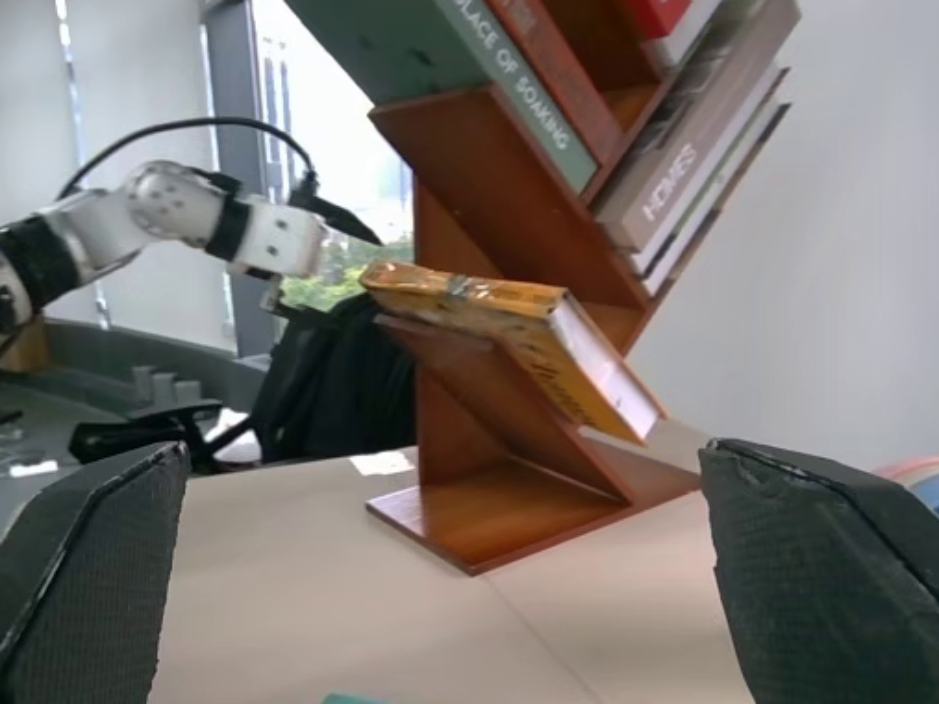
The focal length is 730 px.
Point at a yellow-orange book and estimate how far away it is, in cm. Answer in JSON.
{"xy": [539, 325], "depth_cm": 40.5}
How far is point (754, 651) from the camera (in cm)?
8.5
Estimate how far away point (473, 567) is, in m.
0.548
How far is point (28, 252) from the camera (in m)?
0.467
